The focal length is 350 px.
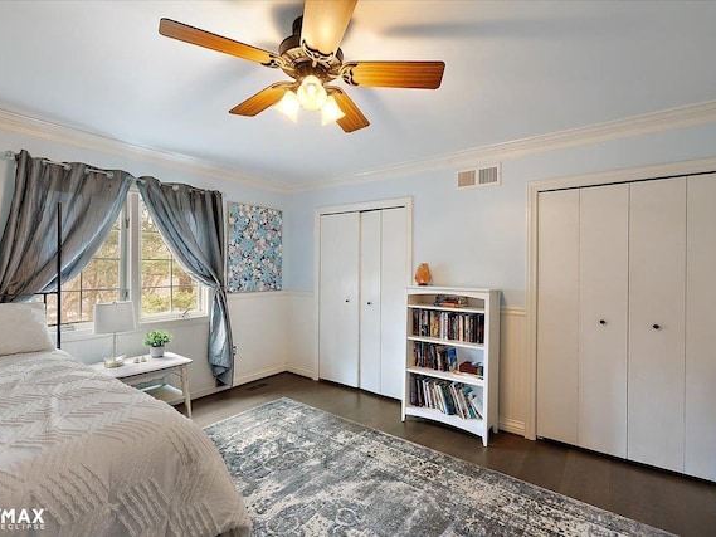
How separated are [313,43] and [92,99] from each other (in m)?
1.71

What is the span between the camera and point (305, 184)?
422cm

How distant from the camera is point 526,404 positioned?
278 centimetres

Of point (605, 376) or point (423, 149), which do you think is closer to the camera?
point (605, 376)

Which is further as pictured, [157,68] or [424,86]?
[157,68]

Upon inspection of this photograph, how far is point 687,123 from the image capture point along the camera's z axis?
2.23 m

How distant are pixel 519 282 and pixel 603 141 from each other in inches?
46.6

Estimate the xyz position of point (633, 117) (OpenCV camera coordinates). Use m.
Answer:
(1.85, -1.01, 2.31)

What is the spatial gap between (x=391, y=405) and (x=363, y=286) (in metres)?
1.25

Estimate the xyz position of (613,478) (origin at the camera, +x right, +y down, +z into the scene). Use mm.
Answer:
(1662, 1364, 2239)

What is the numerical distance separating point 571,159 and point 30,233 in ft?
13.1

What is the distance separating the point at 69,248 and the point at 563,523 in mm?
3671

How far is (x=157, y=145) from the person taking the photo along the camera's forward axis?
9.89 feet

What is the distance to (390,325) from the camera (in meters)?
3.60

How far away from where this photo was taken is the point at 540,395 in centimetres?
274

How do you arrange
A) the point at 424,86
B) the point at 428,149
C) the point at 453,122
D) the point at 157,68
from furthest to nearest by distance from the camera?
the point at 428,149 → the point at 453,122 → the point at 157,68 → the point at 424,86

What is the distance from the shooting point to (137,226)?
10.4ft

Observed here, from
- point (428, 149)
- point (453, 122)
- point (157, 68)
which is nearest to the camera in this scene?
point (157, 68)

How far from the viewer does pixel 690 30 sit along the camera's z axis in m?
1.49

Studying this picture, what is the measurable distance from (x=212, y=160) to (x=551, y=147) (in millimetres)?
3015

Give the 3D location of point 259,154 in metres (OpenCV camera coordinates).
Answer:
(-0.89, -1.04, 3.20)

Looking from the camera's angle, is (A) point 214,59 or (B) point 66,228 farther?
(B) point 66,228

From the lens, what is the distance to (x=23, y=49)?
5.62 feet
